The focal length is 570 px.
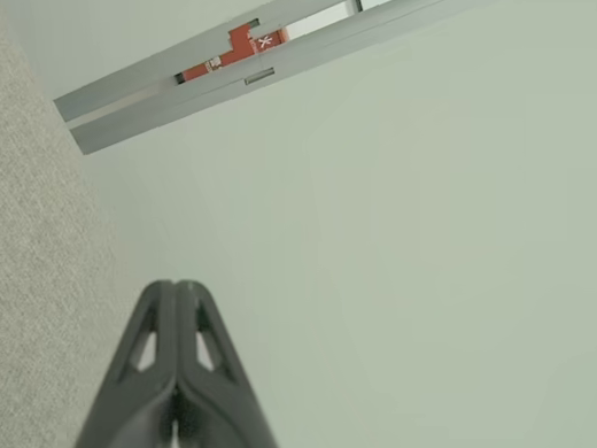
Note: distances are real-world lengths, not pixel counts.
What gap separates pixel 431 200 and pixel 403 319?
0.638ft

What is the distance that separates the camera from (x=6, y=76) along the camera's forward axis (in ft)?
0.97

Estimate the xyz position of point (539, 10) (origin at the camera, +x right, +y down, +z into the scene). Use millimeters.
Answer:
(243, -220, 668)

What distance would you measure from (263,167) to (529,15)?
0.32 meters

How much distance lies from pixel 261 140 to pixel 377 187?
0.16 meters

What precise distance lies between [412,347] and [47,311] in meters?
0.71

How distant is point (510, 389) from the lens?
95.4 centimetres

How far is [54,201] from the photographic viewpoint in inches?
11.87

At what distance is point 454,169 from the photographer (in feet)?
2.46

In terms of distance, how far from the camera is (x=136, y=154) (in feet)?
2.28

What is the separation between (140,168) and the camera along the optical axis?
27.77 inches

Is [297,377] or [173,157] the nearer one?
[173,157]

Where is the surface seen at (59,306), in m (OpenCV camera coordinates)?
(-0.121, 0.041, 0.266)

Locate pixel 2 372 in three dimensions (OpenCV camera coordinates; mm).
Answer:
(-119, 61, 206)

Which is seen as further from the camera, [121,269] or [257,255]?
[257,255]

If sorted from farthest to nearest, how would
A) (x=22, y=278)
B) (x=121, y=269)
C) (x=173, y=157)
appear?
(x=173, y=157) → (x=121, y=269) → (x=22, y=278)

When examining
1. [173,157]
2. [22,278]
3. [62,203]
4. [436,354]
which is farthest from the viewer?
[436,354]

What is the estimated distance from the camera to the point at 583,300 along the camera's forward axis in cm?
87.3

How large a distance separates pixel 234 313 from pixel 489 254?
350 millimetres

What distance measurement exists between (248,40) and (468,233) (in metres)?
0.38

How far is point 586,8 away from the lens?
67.2 cm

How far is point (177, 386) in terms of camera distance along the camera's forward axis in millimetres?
75

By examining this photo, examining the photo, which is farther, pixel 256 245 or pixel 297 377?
pixel 297 377
